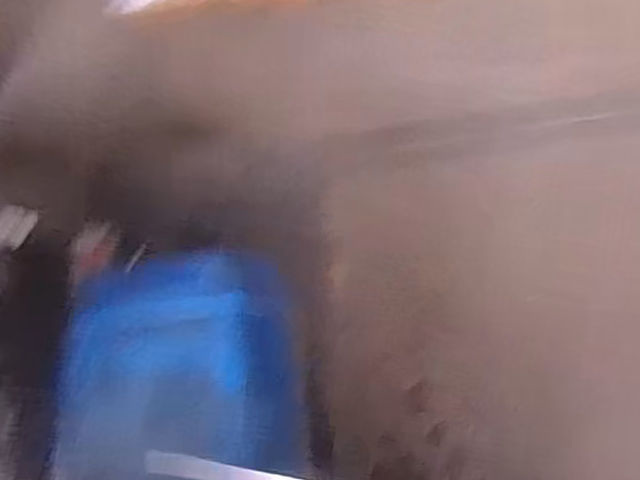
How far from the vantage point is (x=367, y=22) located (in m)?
2.15

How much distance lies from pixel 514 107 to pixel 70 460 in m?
1.67

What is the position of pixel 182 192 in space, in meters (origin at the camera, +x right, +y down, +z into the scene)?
(-0.249, -0.081, 1.309)

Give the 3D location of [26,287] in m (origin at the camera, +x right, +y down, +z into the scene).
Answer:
(-0.527, 0.099, 1.290)

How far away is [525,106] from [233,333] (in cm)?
147.1

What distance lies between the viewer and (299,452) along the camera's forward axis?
91.4 cm

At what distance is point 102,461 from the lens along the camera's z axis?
0.76m

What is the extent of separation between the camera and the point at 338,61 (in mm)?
2222

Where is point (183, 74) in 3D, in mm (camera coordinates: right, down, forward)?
(-362, -445, 1975)

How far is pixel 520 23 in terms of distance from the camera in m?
2.08

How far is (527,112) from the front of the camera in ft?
6.56

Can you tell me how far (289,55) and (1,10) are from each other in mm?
784

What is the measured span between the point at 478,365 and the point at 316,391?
2.034ft

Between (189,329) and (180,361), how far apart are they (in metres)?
0.04

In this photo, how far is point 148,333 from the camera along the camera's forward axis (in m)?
0.85

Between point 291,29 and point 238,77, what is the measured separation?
21.6cm

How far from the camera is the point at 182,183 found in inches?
52.30

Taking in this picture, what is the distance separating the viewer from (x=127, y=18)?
185.0cm
